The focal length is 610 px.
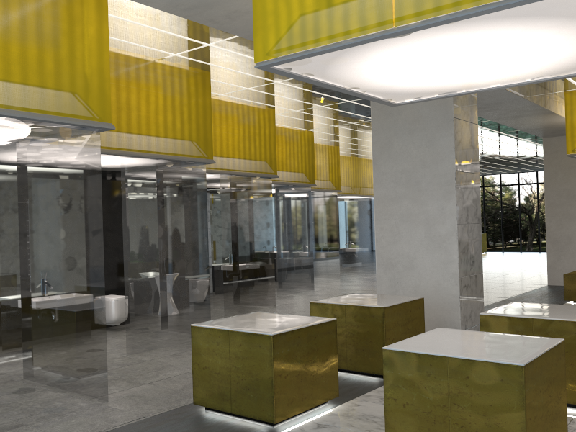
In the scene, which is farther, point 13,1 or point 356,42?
point 13,1

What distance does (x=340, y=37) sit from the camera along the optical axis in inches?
243

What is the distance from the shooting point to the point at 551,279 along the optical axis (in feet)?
81.4

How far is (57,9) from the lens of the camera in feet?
25.2

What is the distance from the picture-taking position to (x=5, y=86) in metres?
6.98

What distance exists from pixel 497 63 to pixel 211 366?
4.85 m

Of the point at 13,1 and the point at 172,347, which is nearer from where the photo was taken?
the point at 13,1

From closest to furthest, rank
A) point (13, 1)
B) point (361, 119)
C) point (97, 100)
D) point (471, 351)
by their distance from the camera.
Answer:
point (471, 351)
point (13, 1)
point (97, 100)
point (361, 119)

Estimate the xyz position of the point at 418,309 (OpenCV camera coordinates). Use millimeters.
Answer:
(2105, 1560, 10917)

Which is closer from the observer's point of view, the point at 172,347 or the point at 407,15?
the point at 407,15

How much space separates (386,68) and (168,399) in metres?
5.20

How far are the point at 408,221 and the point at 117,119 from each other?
6060 millimetres

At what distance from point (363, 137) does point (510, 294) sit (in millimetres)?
8281

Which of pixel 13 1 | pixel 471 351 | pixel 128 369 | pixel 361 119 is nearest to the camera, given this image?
pixel 471 351

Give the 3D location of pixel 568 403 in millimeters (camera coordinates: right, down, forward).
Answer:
(3407, 2353, 8559)

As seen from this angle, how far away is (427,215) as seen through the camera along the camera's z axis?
12713 millimetres

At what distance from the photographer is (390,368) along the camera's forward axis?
21.5 feet

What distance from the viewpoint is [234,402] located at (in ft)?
25.0

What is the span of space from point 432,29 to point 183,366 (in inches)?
278

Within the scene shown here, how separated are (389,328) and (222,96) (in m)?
8.65

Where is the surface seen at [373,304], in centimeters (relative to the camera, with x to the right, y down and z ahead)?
(128, 139, 1012)

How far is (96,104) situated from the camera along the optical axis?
818 cm

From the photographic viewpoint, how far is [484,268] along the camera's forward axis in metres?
33.9
